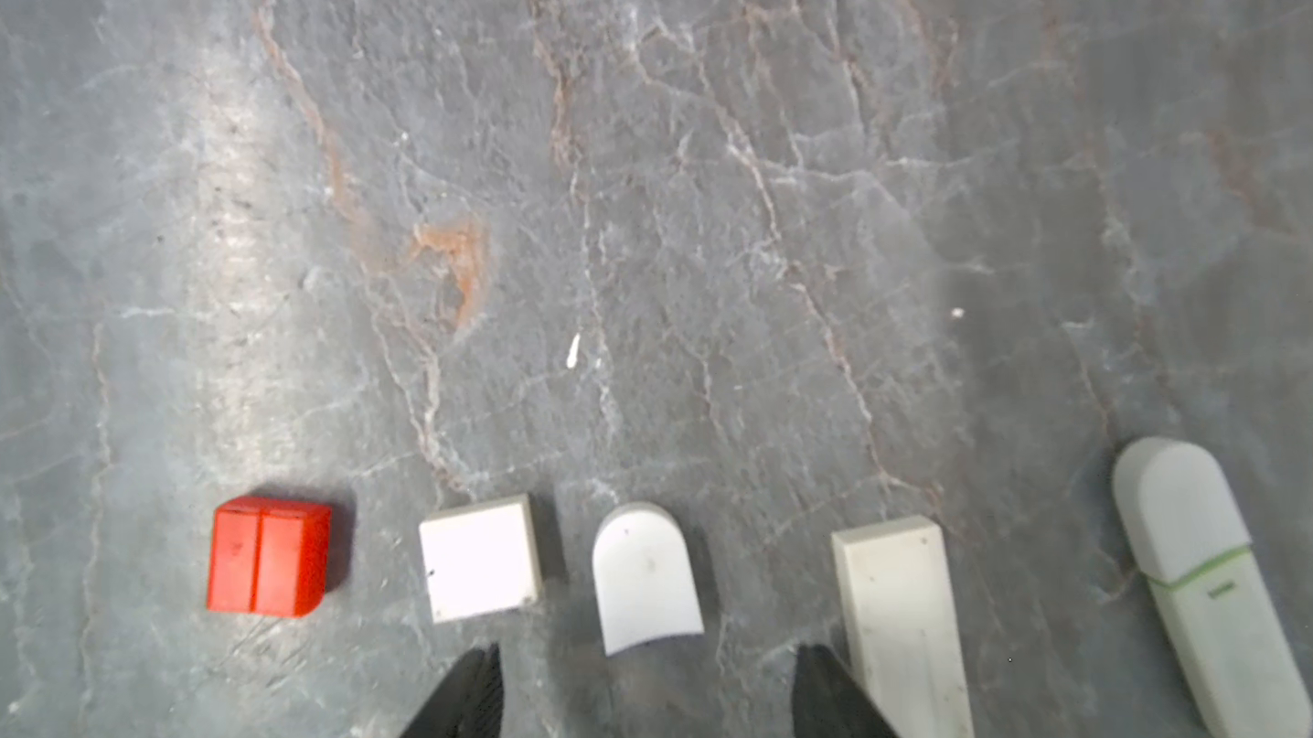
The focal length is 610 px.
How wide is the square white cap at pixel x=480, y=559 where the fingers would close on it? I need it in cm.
Looks like 1.9 cm.
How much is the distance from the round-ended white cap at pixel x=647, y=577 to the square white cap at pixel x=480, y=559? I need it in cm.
2.8 cm
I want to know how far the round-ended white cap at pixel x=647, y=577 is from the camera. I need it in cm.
It's about 10.5 cm away.
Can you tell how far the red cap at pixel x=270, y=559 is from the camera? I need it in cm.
Roughly 10.2 cm.
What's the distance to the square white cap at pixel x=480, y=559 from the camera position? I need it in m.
The depth is 0.104 m.
